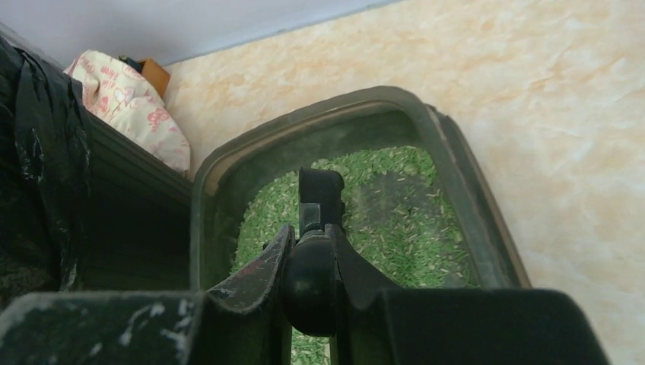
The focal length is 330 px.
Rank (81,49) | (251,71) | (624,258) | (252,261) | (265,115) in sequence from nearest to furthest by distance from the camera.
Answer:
(252,261), (624,258), (265,115), (251,71), (81,49)

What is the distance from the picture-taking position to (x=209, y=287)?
0.29 m

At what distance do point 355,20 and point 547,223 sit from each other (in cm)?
36.4

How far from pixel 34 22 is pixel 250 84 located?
484mm

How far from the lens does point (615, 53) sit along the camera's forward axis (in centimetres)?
30.6

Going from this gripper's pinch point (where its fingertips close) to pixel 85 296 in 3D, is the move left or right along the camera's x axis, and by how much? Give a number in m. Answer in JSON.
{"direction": "left", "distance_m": 0.021}

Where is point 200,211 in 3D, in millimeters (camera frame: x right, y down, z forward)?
(-108, 23, 289)

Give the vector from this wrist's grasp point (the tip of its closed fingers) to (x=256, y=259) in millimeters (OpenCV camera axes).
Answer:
(-16, 2, -49)

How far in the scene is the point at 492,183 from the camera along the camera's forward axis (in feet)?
0.99

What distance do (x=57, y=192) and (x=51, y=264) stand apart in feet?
0.17

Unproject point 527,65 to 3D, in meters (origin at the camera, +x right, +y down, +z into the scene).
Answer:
(0.212, -0.124, 0.337)

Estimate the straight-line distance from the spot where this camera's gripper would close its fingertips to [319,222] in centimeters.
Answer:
3.1

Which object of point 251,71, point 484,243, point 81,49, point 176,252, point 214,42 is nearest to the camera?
point 484,243

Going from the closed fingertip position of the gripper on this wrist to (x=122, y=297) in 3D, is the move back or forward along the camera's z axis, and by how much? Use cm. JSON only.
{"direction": "back", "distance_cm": 11.5}

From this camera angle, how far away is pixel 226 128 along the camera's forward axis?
48.8cm

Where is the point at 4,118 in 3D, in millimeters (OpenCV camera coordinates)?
(-184, -38, 188)

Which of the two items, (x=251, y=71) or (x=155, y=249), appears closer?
(x=155, y=249)

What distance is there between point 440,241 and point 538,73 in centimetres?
20.4

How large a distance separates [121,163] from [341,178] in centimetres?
19.8

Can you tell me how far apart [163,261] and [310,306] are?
0.28m

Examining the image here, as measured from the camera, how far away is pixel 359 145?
0.35 meters

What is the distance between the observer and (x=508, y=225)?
28.3cm

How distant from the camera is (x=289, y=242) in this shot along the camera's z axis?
118mm

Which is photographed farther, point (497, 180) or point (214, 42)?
point (214, 42)

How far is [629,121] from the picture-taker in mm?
278

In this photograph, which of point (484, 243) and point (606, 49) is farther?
point (606, 49)

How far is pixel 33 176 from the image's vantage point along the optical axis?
0.20 metres
